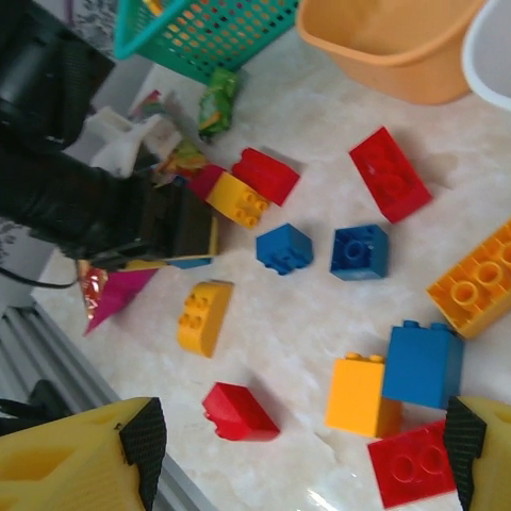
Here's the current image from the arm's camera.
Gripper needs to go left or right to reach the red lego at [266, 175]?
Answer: left
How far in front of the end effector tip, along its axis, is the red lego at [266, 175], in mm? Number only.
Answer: 284
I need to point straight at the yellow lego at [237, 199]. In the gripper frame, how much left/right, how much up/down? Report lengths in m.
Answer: left: 0.054 and down: 0.034
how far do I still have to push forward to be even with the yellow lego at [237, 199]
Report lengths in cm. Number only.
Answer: 26.8
